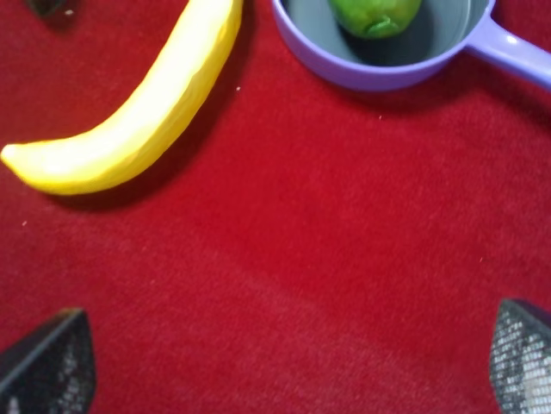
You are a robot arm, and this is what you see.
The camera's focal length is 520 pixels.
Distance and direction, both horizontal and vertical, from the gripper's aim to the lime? Right by 6.0 centimetres, then up by 5.6 centimetres.
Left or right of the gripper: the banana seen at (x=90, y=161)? Left.
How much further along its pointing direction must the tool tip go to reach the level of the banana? 20.1 centimetres.
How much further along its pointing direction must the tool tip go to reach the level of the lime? 23.7 centimetres.
